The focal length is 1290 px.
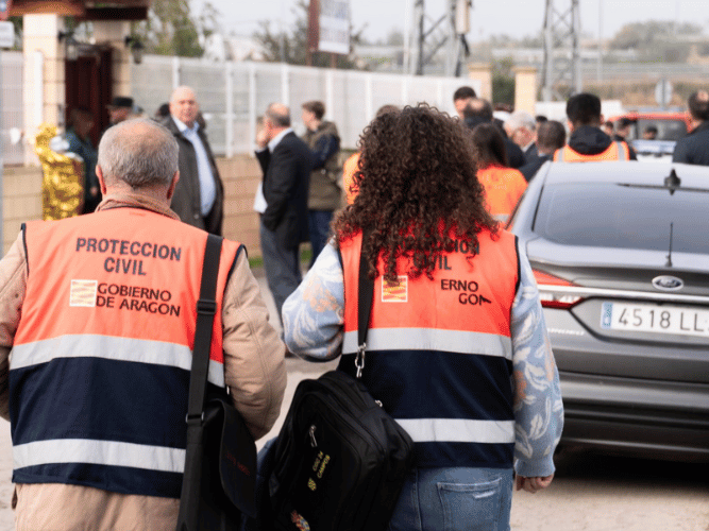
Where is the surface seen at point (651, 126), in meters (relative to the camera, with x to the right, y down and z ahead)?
(6.08, -2.85, 26.30)

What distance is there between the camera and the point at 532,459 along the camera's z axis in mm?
3276

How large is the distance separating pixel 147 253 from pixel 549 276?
277cm

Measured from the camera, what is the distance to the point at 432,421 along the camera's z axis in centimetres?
305

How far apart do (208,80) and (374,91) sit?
6244 millimetres

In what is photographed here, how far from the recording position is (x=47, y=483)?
2872 mm

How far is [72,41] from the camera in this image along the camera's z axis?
13.0 m

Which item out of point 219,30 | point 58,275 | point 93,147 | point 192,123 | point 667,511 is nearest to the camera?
point 58,275

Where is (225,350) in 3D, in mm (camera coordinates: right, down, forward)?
(-294, 196, 2960)

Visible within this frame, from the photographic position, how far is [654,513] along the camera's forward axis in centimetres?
552

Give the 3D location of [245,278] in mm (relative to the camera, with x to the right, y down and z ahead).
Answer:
(-253, 31, 2984)

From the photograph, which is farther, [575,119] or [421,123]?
[575,119]

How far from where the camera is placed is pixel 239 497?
9.55ft

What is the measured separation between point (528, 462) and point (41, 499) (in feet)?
3.98

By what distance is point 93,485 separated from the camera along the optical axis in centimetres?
287

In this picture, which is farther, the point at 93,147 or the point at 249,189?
the point at 249,189

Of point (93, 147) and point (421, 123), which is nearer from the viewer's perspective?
point (421, 123)

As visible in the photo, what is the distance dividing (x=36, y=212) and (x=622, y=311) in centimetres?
827

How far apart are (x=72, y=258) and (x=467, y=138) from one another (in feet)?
3.41

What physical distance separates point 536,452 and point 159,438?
967 millimetres

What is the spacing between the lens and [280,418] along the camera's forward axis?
7091mm

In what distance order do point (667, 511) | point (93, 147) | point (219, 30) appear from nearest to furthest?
point (667, 511), point (93, 147), point (219, 30)

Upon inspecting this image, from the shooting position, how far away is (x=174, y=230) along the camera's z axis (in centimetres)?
298
